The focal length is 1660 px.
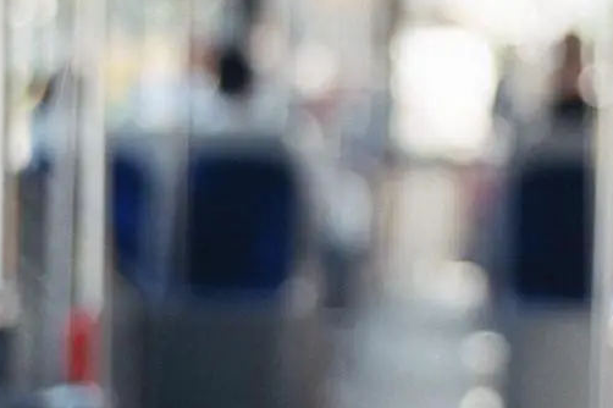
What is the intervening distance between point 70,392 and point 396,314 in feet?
27.0

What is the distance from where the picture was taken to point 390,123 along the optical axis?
1290 centimetres

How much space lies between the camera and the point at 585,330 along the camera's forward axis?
5.43 metres

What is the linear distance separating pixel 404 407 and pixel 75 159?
16.4 ft

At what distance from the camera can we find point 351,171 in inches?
487

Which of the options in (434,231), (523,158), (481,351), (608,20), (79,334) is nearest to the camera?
(79,334)

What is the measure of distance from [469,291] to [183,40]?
4.68 metres

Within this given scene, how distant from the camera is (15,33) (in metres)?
3.23

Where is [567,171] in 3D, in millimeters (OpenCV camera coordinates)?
(902, -110, 5722)

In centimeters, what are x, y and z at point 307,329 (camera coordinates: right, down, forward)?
(0, 44, 595)

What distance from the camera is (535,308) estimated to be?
5465 millimetres

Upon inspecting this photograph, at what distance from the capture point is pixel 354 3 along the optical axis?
521 inches

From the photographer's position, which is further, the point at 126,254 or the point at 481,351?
the point at 481,351

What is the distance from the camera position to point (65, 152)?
3.74 metres

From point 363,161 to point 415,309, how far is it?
4.46 feet

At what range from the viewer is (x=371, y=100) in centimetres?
1289

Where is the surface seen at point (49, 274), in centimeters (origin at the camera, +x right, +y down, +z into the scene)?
(-75, 20, 496)

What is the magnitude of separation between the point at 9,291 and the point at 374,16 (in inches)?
418

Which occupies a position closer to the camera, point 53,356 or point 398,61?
point 53,356

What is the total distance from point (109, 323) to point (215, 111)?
3009mm

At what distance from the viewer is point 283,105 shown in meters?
9.75

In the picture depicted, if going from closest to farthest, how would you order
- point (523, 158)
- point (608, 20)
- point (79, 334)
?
point (79, 334)
point (608, 20)
point (523, 158)

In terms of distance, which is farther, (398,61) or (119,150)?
(398,61)
